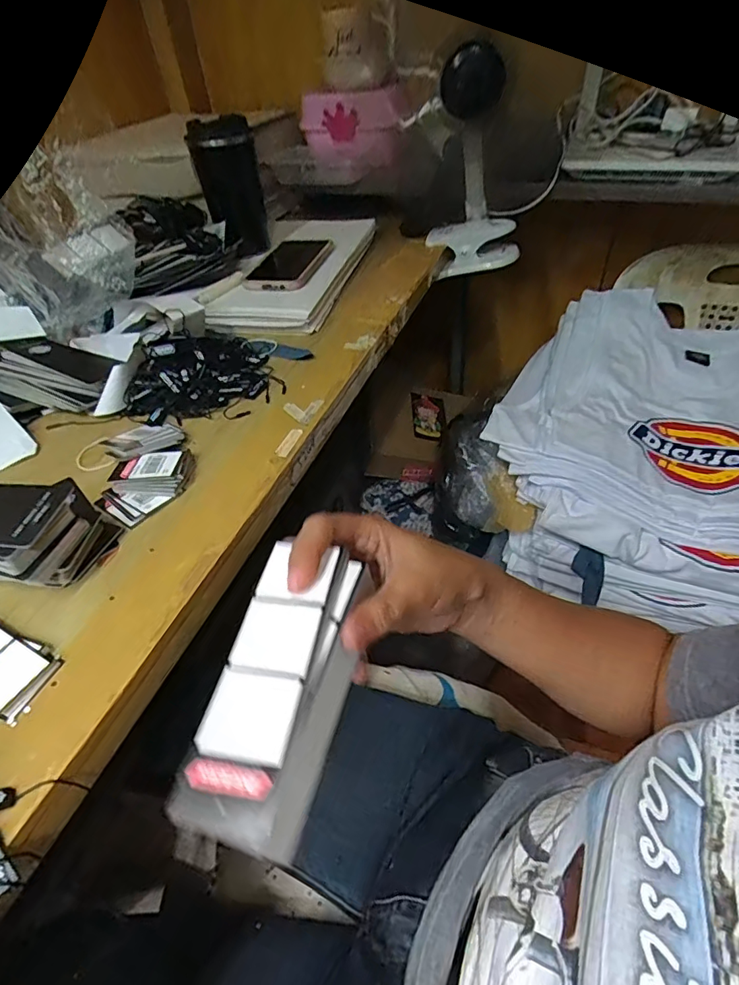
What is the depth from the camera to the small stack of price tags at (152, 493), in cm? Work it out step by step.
Opposite edges: (103, 512), (191, 451)
Real span across the view ≈ 8.3 cm
Span in pixels = √((191 − 103)² + (512 − 451)²) = 107 px
Focal length ≈ 500 px
Depth = focal length × real span / span in pixels = 500 × 8.3 / 107 = 38.8 cm
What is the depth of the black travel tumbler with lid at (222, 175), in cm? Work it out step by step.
Opposite edges: (217, 116), (240, 255)
Real span across the view ≈ 18.7 cm
Span in pixels = √((240 − 217)² + (255 − 116)²) = 141 px
Depth = focal length × real span / span in pixels = 500 × 18.7 / 141 = 66.3 cm
